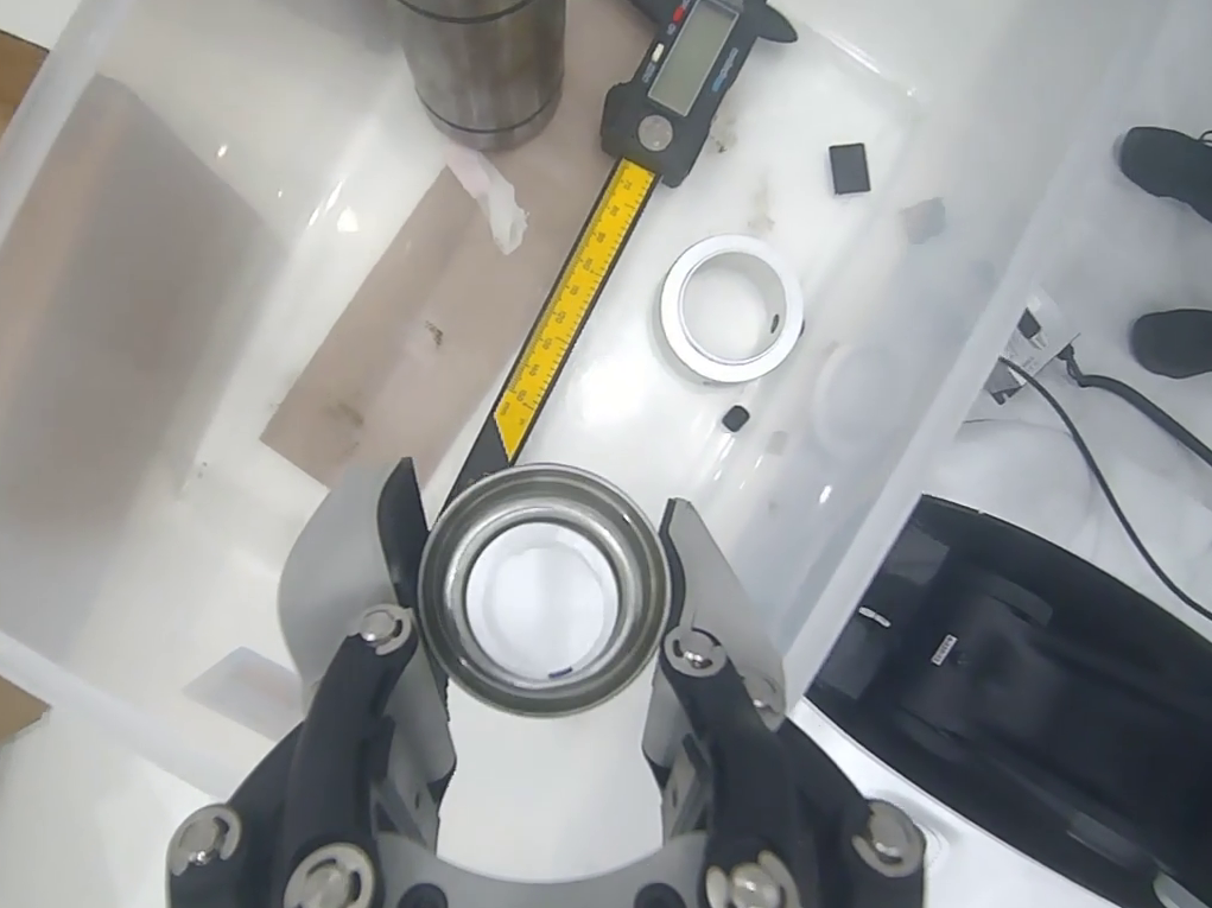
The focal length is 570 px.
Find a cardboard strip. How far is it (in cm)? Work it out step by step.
Location: (443, 312)
Endpoints: (326, 483), (643, 20)
Apparent span = √((643 - 326)² + (483 - 20)²) = 561 px
Actual span ≈ 20.1 cm
Distance = focal length × actual span / apparent span = 570 × 20.1 / 561 = 20.4 cm
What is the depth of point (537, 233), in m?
0.200
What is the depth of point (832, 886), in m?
0.068
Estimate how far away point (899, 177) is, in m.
0.199
